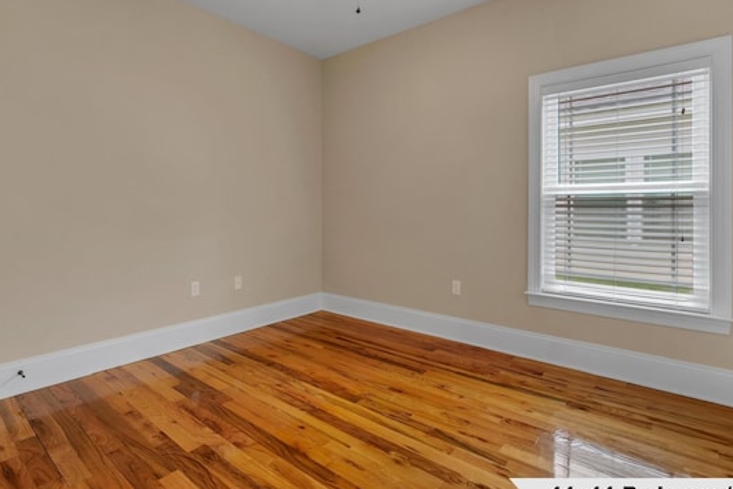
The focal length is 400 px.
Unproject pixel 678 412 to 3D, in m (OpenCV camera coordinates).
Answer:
(1.69, 0.91, 2.30)

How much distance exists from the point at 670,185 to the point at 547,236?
77cm

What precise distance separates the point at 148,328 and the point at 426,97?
116 inches

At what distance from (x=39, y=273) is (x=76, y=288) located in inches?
9.0

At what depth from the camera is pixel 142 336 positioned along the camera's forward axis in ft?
9.42

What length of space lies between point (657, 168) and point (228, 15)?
3364 millimetres

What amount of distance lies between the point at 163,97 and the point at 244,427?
7.89ft

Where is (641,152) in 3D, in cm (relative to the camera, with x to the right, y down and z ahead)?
(174, -59, 258)

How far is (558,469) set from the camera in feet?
5.87

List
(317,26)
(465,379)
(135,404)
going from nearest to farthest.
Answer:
(135,404) → (465,379) → (317,26)

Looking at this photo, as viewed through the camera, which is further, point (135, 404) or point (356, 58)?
point (356, 58)

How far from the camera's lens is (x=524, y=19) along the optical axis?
115 inches

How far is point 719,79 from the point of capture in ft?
7.54

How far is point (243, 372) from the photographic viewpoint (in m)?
2.70

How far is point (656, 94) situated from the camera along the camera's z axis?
99.1 inches

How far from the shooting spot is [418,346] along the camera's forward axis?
10.7 feet

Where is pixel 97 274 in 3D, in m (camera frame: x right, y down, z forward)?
(-1.84, 0.20, 2.62)

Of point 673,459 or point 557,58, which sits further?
point 557,58

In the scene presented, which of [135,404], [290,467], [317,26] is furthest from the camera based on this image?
[317,26]

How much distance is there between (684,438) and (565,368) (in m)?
0.84

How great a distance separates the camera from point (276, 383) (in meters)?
2.55

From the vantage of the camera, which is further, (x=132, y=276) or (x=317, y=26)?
(x=317, y=26)

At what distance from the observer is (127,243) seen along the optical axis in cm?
276
